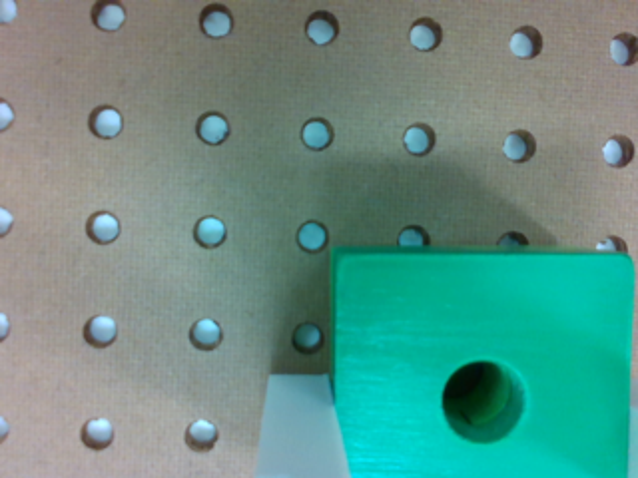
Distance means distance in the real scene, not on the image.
Distance from the point at 475,381 to the point at 491,108?
around 6.7 cm
Need depth of the point at 347,425 from the camera.
around 12.4 cm
What's the camera depth reading for the point at 294,397?
around 13.8 cm
Has the point at 176,341 got more than 30 cm of space between it and the camera?
no
